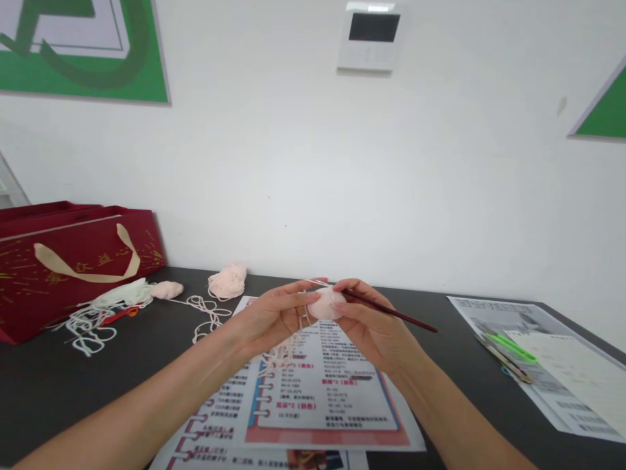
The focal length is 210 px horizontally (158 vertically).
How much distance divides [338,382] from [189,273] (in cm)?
59.8

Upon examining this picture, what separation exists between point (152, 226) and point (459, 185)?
1083mm

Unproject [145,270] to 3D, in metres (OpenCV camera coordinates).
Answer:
(-0.425, 0.120, 0.508)

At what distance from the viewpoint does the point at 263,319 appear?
0.210 m

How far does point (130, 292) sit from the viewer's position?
412 millimetres

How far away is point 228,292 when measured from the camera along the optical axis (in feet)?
1.442

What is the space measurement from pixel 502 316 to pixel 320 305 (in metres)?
0.535

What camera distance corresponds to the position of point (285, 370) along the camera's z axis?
303mm

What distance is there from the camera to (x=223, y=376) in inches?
7.65

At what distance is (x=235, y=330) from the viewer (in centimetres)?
20.2

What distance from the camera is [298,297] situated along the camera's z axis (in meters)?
0.225

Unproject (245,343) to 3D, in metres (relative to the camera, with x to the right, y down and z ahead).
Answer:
(-0.067, 0.142, 0.201)

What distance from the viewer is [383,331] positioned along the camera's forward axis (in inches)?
7.77

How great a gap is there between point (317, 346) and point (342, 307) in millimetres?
207

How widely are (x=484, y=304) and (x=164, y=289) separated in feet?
2.452

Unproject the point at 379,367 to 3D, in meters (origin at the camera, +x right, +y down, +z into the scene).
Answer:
(0.067, 0.177, 0.214)

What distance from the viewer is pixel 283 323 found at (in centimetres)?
24.4
